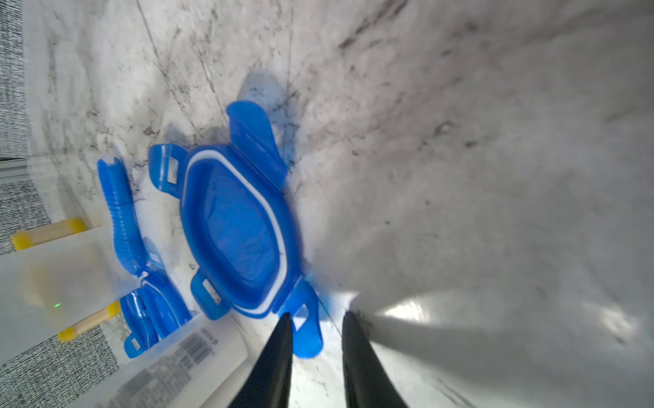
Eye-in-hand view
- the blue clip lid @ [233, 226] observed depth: 118 mm
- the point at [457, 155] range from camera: 61 mm
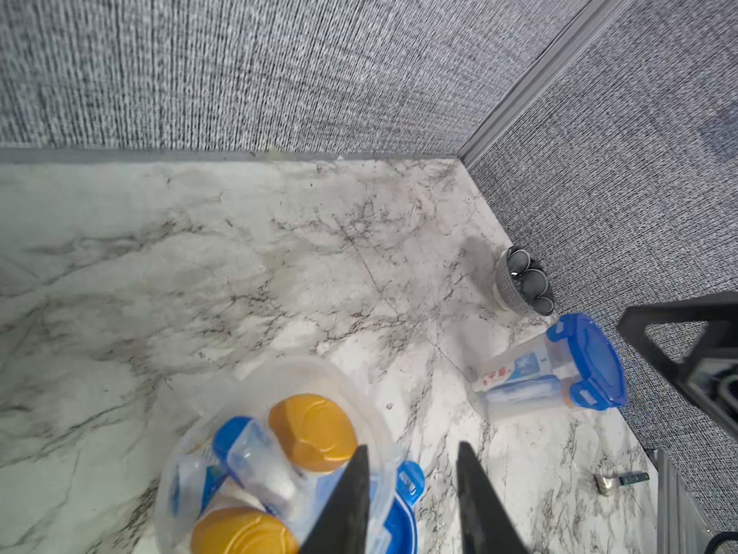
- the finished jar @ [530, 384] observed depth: 293 mm
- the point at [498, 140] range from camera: 641 mm
